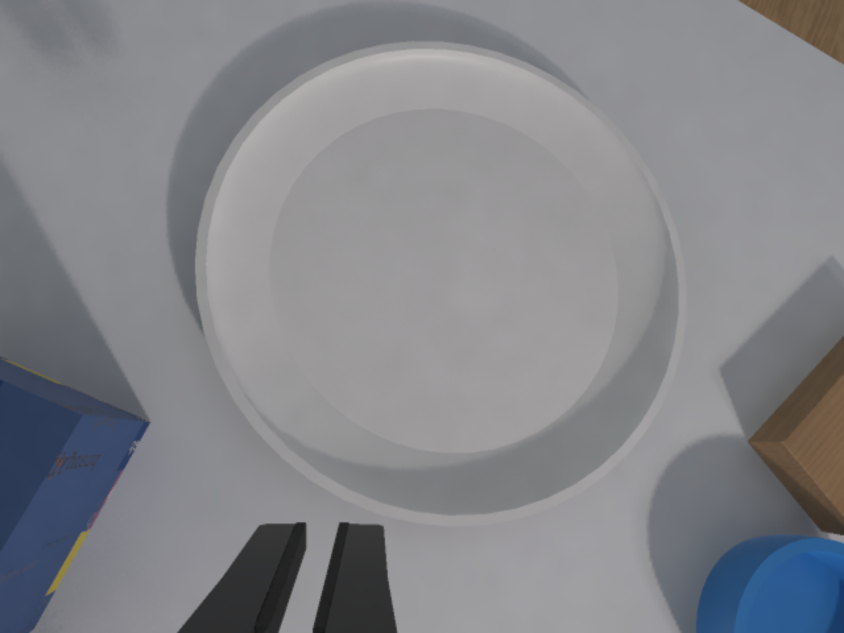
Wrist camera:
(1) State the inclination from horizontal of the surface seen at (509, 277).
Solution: 0 deg
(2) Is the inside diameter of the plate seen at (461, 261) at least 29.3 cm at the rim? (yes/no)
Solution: no
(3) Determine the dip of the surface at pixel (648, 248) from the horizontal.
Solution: 25 deg
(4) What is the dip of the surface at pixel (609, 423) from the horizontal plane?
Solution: 25 deg
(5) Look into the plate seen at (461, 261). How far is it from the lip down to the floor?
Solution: 1.1 cm
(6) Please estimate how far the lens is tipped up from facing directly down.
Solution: 16 deg
